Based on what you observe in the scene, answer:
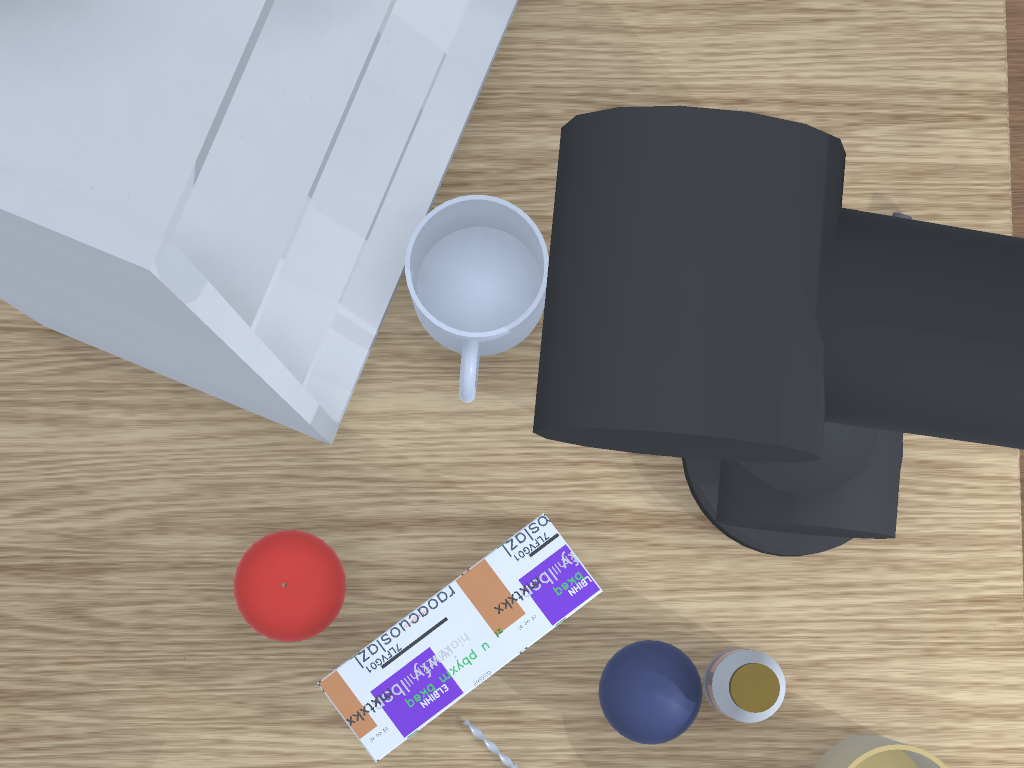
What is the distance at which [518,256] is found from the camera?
4.884ft

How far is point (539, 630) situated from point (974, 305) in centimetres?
48.9

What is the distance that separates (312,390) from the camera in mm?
1470

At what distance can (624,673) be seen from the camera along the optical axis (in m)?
1.41

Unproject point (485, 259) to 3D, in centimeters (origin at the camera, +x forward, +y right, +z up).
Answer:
(148.8, -1.8, 8.3)

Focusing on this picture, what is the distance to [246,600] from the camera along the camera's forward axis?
1.41 metres

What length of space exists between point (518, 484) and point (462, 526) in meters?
0.05

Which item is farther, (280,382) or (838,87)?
(838,87)

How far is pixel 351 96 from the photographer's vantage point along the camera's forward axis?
99.7 centimetres

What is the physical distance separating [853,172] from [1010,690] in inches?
14.16

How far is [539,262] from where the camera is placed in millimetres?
1459

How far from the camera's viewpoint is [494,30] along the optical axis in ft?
4.91

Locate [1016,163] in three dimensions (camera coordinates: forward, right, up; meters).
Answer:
(2.160, 0.490, 0.214)

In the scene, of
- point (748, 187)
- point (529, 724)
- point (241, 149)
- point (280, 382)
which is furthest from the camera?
point (529, 724)

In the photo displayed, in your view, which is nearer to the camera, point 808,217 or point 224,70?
point 224,70

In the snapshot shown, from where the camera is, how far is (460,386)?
140.7 centimetres

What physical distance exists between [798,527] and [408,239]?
33.8 centimetres
